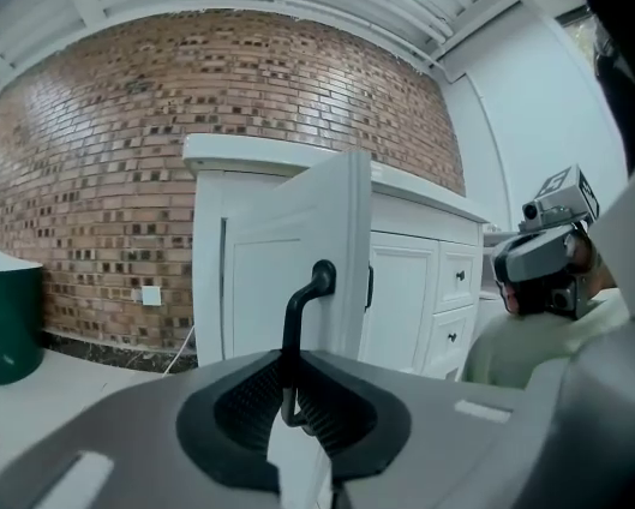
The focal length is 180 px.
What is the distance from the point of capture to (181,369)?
2.023 feet

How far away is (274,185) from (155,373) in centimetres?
100.2

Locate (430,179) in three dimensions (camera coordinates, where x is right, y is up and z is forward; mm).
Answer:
(834, 550, 1203)

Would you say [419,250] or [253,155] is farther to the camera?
[419,250]

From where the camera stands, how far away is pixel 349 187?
111 mm

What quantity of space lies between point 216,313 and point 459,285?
2.430 ft

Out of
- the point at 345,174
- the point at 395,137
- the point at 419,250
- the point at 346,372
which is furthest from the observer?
the point at 395,137

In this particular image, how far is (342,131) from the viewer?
3.057 ft

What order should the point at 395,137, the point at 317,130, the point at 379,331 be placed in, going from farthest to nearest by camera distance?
the point at 395,137 > the point at 317,130 > the point at 379,331

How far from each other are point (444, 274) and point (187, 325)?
1028mm

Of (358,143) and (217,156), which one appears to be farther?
(358,143)

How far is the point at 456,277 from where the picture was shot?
0.555 m

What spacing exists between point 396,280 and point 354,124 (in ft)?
3.225

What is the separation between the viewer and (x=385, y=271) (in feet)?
1.440

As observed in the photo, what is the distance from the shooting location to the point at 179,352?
609mm

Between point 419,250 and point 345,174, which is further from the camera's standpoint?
point 419,250

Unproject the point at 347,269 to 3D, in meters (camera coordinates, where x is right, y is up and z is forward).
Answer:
(0.018, -0.009, 0.109)

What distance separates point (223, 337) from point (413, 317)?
0.491m

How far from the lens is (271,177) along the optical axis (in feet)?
1.092

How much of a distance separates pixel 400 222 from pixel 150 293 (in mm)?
988

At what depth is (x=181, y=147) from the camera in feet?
2.064

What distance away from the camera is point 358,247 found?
0.359 ft

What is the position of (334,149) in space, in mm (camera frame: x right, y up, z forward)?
(100, 564, 911)
